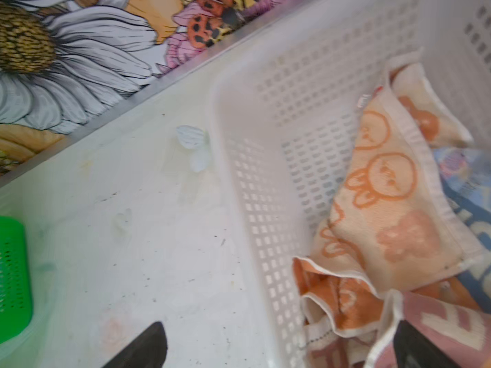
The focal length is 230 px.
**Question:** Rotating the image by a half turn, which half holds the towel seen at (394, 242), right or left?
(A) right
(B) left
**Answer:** (B)

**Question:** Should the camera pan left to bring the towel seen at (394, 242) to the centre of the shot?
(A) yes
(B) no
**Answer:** (B)

